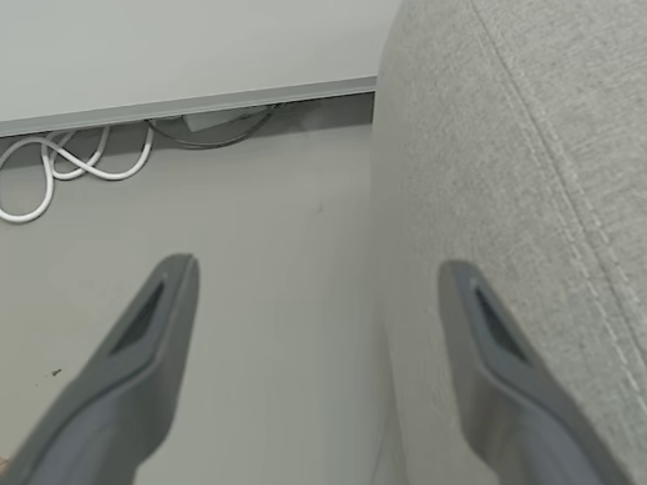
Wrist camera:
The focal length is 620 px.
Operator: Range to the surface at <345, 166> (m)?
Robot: 0.714 meters.
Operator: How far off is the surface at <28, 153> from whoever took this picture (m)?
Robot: 0.766 meters.
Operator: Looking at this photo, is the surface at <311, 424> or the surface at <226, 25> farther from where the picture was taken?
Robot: The surface at <226, 25>.
